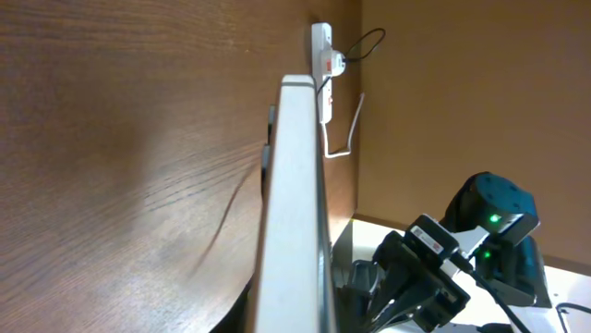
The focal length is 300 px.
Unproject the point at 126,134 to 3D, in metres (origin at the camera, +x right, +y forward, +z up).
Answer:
(-0.158, 0.279, 0.030)

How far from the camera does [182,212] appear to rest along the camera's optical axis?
0.350 meters

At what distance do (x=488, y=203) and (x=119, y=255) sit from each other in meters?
0.370

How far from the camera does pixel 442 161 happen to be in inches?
36.72

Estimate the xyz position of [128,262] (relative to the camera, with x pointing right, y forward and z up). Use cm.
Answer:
(-16.5, 29.3, -9.4)

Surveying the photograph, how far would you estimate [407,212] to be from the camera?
1.039 meters

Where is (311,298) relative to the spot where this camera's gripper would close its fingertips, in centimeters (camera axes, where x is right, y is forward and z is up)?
(0.4, -3.3, 0.6)

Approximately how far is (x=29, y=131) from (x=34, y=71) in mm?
43

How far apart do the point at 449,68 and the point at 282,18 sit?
582 millimetres

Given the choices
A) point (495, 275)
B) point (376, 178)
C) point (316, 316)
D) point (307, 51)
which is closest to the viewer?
point (316, 316)

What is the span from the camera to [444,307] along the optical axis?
12.24 inches

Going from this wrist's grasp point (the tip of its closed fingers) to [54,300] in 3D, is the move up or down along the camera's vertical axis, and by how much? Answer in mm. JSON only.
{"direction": "down", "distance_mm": 72}

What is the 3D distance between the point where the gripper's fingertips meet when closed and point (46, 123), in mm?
233

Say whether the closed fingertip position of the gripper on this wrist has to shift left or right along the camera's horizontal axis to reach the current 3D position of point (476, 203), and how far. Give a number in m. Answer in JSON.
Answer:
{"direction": "right", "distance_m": 0.193}

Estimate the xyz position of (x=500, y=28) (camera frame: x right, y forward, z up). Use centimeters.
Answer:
(53.4, 77.5, 36.2)

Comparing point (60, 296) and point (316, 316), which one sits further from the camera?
point (60, 296)

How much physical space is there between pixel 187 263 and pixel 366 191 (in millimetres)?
829

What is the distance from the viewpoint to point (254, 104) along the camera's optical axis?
461 mm

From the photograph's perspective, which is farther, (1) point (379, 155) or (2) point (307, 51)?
(1) point (379, 155)

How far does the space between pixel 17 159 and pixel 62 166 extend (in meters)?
0.028

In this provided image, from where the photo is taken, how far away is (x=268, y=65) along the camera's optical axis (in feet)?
1.591

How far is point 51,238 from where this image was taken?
231 mm

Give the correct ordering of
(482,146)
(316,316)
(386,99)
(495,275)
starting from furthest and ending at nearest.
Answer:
(386,99), (482,146), (495,275), (316,316)

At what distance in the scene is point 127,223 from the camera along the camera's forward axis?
0.288 metres

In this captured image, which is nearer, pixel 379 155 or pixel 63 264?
pixel 63 264

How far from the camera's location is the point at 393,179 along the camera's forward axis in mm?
1032

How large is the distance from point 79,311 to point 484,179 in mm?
416
